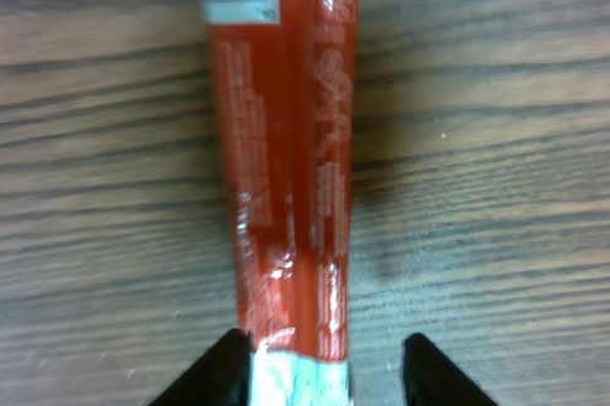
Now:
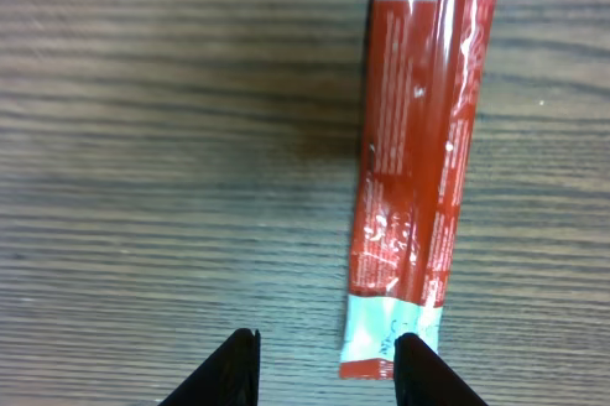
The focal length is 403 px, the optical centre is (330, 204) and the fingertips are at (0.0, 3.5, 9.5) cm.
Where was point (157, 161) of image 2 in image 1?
[42, 270]
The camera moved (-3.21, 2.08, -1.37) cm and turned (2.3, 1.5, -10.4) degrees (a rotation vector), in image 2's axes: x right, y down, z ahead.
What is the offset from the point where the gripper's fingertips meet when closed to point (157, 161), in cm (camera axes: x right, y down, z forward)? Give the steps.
Match in image 1: (42, 270)
Lens distortion: small
Corrected for the turn = (42, 270) rotated by (-2.3, -1.5, 10.4) degrees = (15, 233)
Parallax in x = 15 - 157 = -142 px
Pixels from centre = 15 - 330 = -315 px
Depth = (focal length · move right - pixels from centre · move ahead) / parallax = (403 · (-3.21) - (-315) · (-1.37)) / (-142) = (-1293.63 - 431.55) / (-142) = -1725.18 / (-142) = 12.1 cm
Right of the camera = (x - centre x) · depth / focal length = (157 - 330) · 12.1 / 403 = -5.2 cm
Down from the camera = (y - centre y) · depth / focal length = (161 - 204) · 12.1 / 403 = -1.3 cm
Offset = (right, down, depth) - fingertips = (-5.2, -1.3, 12.1) - (0.0, 3.5, 9.5) = (-5.2, -4.8, 2.6) cm
Would closing now pinch that exact spot? no
